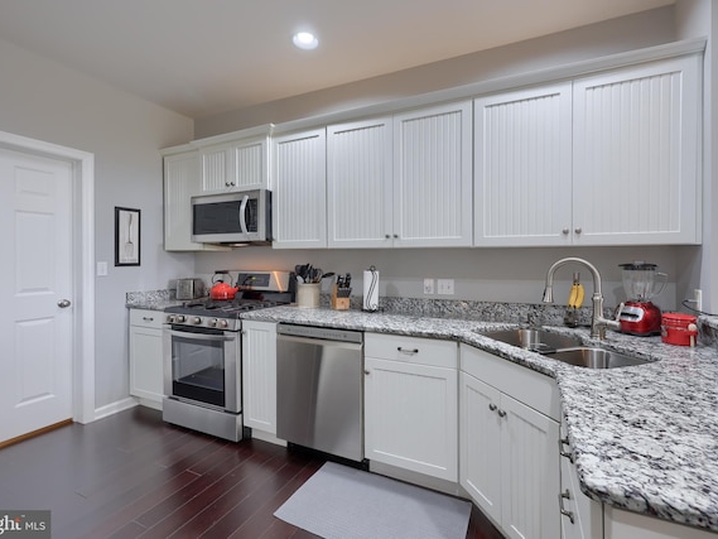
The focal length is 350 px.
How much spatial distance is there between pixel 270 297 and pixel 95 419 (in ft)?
5.58

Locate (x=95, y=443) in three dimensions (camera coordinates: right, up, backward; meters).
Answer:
(-1.89, -1.25, -2.60)

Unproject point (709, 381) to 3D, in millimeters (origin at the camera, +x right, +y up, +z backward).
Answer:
(1146, -366, -1131)

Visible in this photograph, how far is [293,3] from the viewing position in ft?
6.72

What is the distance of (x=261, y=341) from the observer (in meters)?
2.53

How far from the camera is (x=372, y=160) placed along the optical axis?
2.51m

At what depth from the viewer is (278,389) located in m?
2.45

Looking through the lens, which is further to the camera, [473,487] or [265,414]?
[265,414]

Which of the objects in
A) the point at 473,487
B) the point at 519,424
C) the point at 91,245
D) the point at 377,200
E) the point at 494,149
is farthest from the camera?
the point at 91,245

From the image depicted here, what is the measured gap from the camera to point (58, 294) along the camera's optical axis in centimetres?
288

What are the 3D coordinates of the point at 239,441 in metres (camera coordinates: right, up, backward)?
(-0.87, -1.25, -2.60)

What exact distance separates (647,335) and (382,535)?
166 cm

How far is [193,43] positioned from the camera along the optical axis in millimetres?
2455

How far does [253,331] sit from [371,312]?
2.84ft

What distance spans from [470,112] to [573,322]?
4.65ft

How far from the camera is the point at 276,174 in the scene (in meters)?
2.91

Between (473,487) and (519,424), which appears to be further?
(473,487)

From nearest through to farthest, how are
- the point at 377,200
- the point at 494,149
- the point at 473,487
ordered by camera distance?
the point at 473,487 < the point at 494,149 < the point at 377,200

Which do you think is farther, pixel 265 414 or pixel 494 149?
pixel 265 414

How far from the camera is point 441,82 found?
2621mm

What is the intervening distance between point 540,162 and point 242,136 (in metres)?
2.31

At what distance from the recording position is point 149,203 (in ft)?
11.2

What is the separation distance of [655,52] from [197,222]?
3.36 metres
